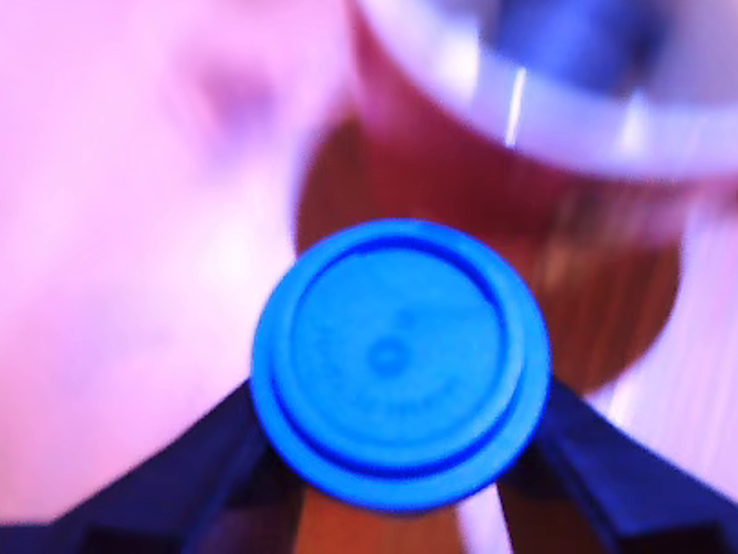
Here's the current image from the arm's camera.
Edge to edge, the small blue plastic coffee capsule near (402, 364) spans 3.2 centimetres.
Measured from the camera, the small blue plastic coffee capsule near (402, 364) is 8.8 centimetres away.
